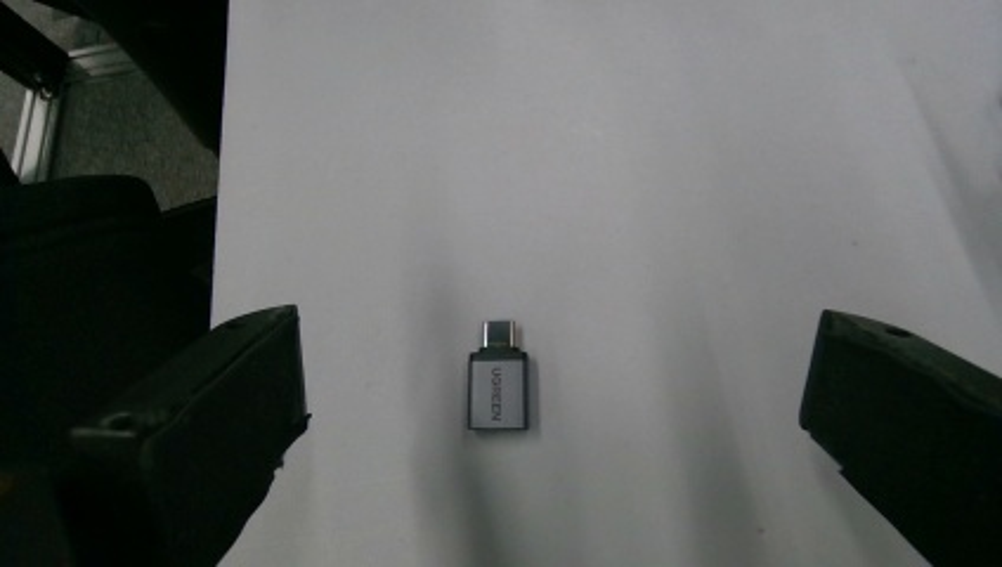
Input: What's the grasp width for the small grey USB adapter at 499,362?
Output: 1.4 cm
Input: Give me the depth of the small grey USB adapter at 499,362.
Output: 12.3 cm
